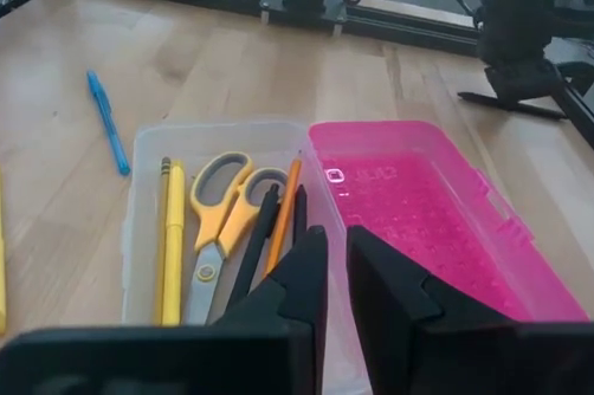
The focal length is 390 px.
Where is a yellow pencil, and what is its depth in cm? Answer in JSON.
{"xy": [172, 241], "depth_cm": 24.8}
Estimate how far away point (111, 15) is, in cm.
49.5
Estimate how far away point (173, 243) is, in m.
0.25
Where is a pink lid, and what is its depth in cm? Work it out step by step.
Position in the image: (425, 217)
Opposite edges: (309, 130), (551, 266)
Size in the image = √((551 − 309)² + (266 − 130)²) = 278 px
Physical size ≈ 20.9 cm
Distance from the camera = focal length × physical size ÷ size in the image = 390 × 20.9 ÷ 278 = 29.3 cm
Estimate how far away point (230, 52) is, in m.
0.48
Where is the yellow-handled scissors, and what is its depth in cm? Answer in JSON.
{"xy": [221, 211], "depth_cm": 27.6}
